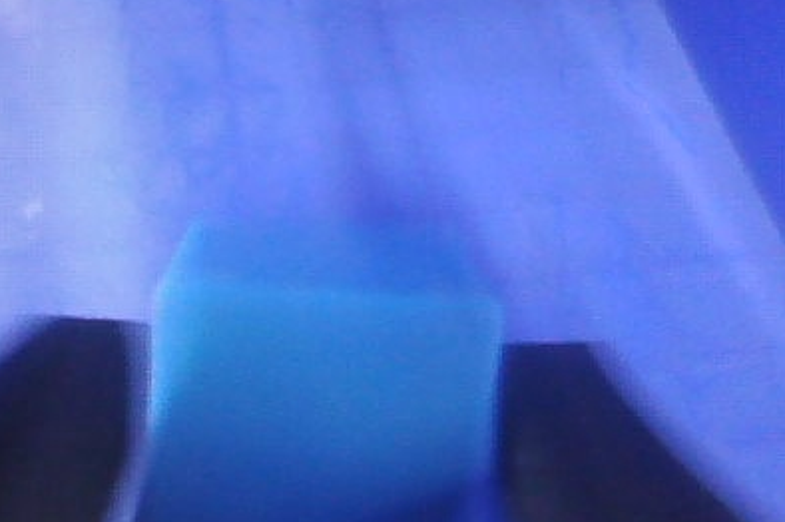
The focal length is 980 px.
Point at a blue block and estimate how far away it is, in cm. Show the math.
Location: (323, 359)
Edges: (152, 415), (491, 432)
Size in pixels = √((491 - 152)² + (432 - 415)²) = 339 px
Actual size ≈ 3.4 cm
Distance = focal length · actual size / size in pixels = 980 · 3.4 / 339 = 9.8 cm
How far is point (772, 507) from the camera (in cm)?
27.3
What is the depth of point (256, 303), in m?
0.10
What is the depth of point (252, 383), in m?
0.10
